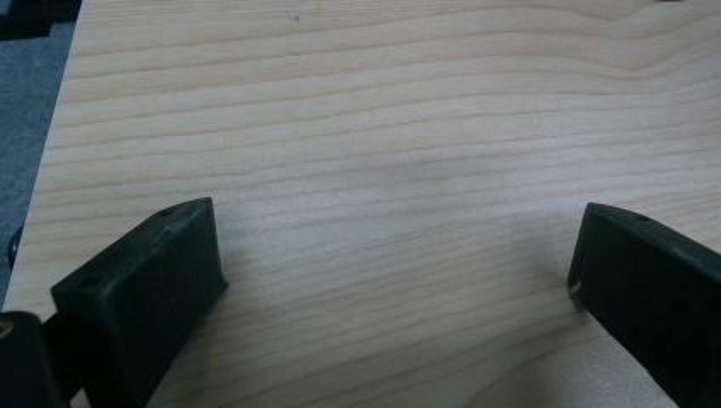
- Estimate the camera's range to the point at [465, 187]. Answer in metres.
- 0.108 m
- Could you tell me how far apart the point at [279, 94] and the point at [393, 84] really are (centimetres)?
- 3.8 cm
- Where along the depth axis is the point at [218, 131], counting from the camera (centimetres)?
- 11.5 cm
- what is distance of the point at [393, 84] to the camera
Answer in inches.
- 4.9 in
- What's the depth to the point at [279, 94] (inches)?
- 4.8 in
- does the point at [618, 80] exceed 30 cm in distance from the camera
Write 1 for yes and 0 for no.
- 0
